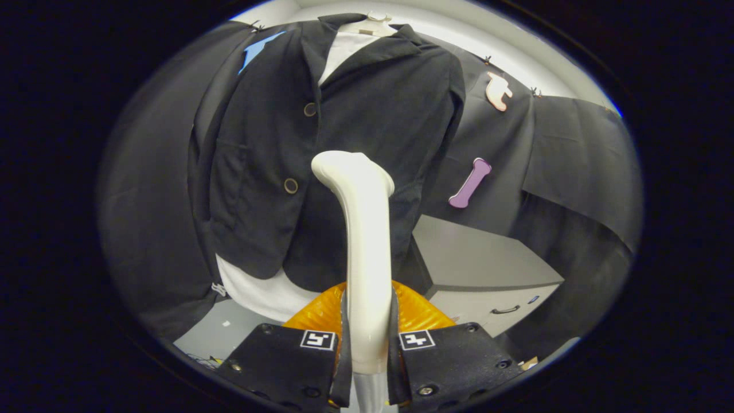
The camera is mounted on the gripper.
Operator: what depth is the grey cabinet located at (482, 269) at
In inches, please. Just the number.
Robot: 11.5
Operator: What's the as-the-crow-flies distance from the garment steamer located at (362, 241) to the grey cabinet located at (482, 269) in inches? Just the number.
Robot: 11.8
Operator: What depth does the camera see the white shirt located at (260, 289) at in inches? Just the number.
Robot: 10.8
